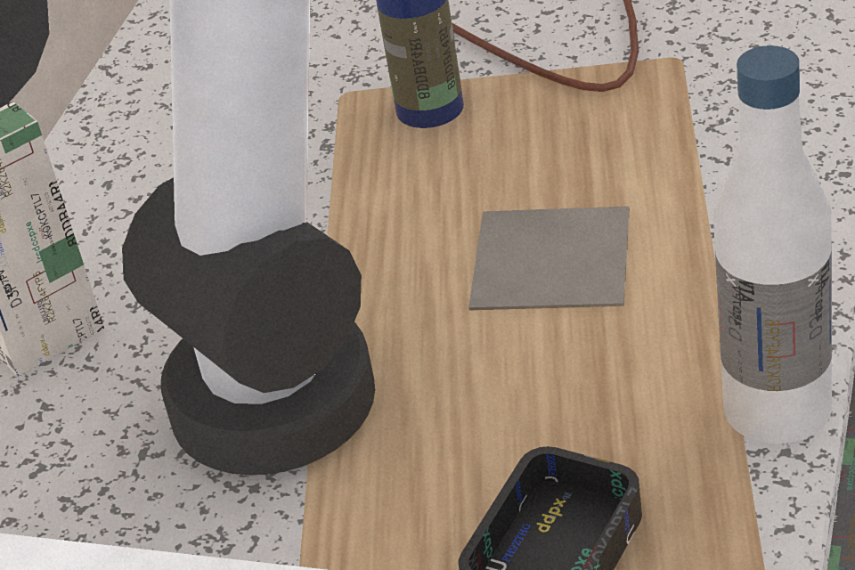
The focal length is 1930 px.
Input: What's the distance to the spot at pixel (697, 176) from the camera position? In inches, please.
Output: 49.3
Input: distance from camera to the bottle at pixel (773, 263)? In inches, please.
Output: 38.5
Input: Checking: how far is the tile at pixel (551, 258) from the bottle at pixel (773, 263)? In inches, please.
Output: 9.7
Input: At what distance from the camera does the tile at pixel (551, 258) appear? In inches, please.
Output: 47.4
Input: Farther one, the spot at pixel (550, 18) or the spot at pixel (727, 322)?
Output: spot at pixel (550, 18)
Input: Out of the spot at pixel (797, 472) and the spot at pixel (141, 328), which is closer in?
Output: spot at pixel (797, 472)
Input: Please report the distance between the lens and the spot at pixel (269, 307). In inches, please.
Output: 40.5
